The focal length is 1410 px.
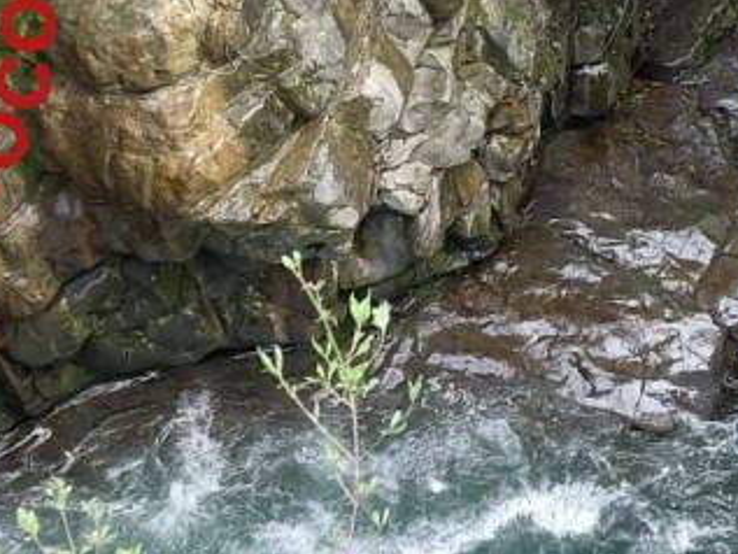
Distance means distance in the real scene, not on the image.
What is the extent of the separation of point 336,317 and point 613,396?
1.57m

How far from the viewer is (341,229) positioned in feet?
24.0

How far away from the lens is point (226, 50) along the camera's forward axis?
262 inches

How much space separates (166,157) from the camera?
6689 millimetres

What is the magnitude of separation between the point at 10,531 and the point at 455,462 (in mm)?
2216

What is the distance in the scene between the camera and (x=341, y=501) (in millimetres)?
7347

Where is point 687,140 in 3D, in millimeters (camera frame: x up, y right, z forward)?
(889, 2084, 9021)

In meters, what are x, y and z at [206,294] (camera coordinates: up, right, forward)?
(-0.09, -0.83, 7.67)

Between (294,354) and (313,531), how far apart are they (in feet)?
3.77

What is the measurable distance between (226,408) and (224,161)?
1576 mm

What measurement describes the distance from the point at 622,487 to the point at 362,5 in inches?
111

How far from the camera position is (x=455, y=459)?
7.52m

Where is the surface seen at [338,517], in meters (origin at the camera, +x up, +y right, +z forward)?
(-1.21, -0.13, 7.20)

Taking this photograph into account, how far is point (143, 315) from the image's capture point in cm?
765

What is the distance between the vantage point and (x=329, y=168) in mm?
7168

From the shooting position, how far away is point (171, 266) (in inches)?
298

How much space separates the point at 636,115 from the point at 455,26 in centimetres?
195

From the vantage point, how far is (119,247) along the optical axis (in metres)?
7.31
